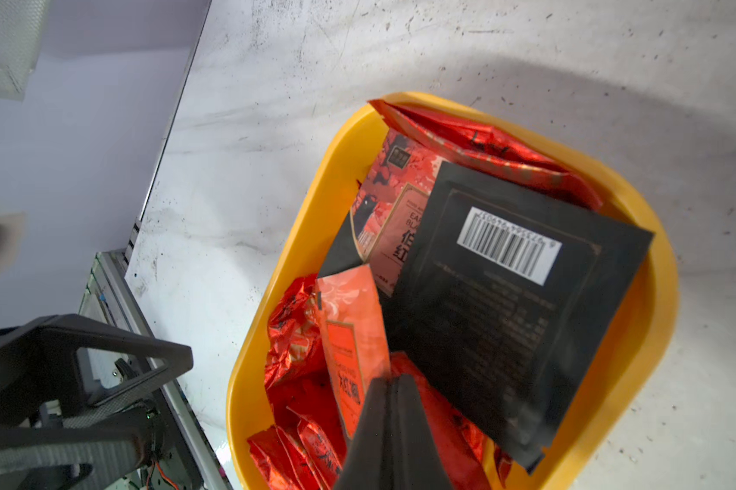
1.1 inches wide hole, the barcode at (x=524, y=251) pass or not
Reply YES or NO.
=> YES.
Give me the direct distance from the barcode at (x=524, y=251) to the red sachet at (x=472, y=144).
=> It's about 1.8 inches.
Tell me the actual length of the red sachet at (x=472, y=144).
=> 3.7 inches, roughly.
